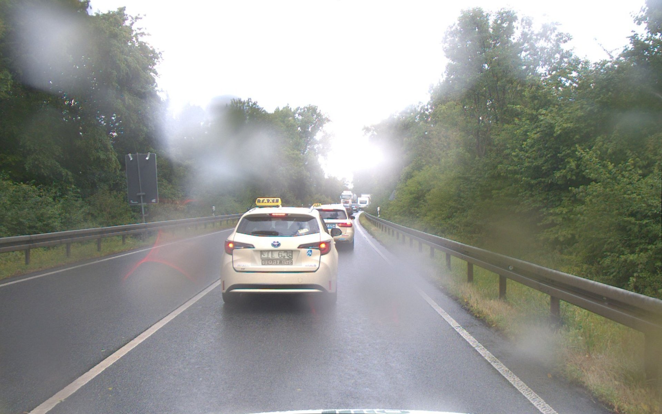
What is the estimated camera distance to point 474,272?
39.2ft

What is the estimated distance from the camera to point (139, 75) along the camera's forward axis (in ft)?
81.1

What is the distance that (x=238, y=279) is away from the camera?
7.59m

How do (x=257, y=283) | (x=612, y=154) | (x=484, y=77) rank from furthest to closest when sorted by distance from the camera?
1. (x=484, y=77)
2. (x=612, y=154)
3. (x=257, y=283)

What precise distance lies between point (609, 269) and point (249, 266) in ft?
24.3

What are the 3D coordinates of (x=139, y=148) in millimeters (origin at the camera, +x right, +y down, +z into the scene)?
(-10003, -2677, 28201)

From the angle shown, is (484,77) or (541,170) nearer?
(541,170)

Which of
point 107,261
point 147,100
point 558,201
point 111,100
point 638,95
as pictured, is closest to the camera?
point 638,95

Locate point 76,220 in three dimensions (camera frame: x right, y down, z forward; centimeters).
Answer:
(-868, 53, 1859)

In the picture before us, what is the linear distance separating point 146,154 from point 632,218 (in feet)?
79.2

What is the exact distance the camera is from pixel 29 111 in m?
20.1

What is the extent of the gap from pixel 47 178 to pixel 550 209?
58.7 feet

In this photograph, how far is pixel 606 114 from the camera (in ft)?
45.2

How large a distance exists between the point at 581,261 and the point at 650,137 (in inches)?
114

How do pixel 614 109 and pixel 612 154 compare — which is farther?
pixel 614 109

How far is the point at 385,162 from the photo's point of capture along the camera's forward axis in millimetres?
60633

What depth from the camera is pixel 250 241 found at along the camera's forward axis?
7.67m

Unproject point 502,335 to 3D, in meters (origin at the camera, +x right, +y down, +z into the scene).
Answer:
(2.10, 1.59, 7.03)

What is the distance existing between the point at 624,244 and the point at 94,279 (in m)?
10.5

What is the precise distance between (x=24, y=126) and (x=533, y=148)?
17.4 metres

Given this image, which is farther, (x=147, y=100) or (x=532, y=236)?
(x=147, y=100)

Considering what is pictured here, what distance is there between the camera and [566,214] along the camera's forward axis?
1452 centimetres

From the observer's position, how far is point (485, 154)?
87.7 ft
